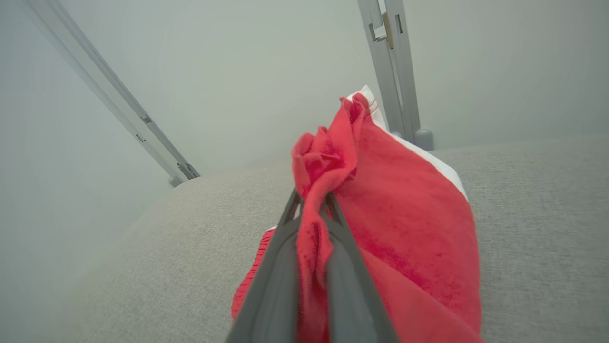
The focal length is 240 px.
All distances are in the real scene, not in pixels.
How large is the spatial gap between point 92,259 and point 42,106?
52.9cm

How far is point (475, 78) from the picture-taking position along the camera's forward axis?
18.41 inches

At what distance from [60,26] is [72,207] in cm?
62.6

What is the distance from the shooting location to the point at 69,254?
0.748 metres

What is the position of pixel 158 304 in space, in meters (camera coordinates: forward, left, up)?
(0.287, 0.182, -0.167)

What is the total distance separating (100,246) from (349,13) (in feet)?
3.513

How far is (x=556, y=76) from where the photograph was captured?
41.1cm

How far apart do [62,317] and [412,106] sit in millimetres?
795

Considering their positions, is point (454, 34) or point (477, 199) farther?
point (454, 34)

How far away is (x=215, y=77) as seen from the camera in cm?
73.0

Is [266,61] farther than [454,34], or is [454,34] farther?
[266,61]

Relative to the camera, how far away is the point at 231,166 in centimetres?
101.2

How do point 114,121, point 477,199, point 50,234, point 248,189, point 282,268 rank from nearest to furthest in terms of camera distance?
1. point 282,268
2. point 477,199
3. point 248,189
4. point 50,234
5. point 114,121

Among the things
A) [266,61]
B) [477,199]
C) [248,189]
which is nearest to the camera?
[477,199]

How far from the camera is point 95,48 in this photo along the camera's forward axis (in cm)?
85.2

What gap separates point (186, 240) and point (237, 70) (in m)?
0.508

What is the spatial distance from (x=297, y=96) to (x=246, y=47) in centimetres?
18.6

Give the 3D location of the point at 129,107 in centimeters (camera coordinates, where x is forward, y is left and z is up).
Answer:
(95.5, 72.2, 26.0)

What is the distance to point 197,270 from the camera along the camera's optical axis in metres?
0.303

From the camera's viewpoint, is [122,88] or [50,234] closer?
[50,234]

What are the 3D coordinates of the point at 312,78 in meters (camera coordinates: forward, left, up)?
(0.610, -0.023, 0.239)

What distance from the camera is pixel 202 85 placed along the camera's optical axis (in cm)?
77.0

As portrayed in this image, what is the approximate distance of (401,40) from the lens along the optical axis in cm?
47.8
